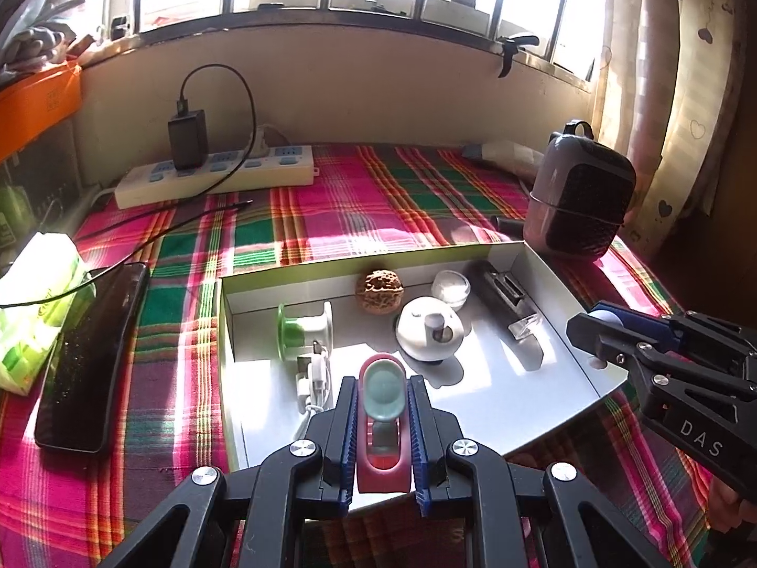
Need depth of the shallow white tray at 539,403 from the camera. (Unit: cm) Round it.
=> 19 centimetres
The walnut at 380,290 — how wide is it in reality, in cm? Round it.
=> 3 centimetres
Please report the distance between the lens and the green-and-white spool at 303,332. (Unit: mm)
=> 173 millimetres
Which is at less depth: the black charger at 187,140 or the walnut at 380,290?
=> the walnut
